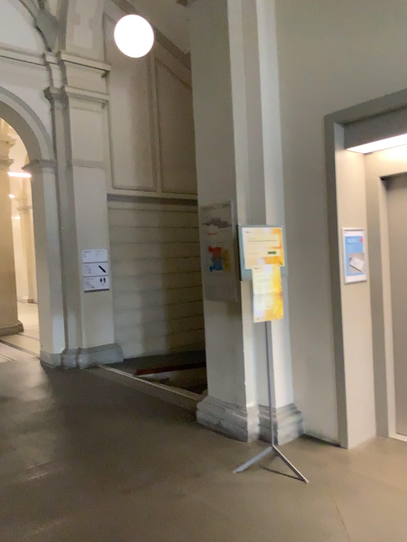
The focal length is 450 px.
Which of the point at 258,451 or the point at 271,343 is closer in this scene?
the point at 258,451

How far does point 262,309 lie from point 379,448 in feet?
5.02

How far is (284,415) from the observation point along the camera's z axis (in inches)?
152

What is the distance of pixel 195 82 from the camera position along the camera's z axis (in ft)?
13.6

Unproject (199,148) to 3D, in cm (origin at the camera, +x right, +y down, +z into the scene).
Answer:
(-3, -109, 420)

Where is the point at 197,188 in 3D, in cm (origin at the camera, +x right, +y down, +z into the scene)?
(-5, -73, 430)

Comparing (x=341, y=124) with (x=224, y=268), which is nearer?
(x=341, y=124)

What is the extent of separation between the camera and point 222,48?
4.06 meters

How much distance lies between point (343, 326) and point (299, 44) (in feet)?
7.89

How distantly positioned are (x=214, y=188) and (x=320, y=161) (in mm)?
985

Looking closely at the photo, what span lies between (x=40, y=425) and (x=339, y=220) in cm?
340

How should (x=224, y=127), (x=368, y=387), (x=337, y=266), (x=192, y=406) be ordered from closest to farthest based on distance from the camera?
(x=337, y=266) → (x=368, y=387) → (x=224, y=127) → (x=192, y=406)

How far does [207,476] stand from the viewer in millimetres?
3285

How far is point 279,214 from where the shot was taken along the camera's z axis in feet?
13.2

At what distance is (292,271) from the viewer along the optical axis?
3990mm

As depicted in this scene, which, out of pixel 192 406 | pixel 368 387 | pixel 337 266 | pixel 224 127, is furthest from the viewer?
pixel 192 406

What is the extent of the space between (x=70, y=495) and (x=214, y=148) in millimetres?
3033

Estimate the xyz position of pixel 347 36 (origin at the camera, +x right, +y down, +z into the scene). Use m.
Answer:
(1.12, -1.77, 3.48)

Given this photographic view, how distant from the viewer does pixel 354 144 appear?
141 inches

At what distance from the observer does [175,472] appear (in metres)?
3.38

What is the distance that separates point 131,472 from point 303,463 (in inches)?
51.1

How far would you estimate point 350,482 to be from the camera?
10.2ft

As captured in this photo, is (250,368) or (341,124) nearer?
(341,124)
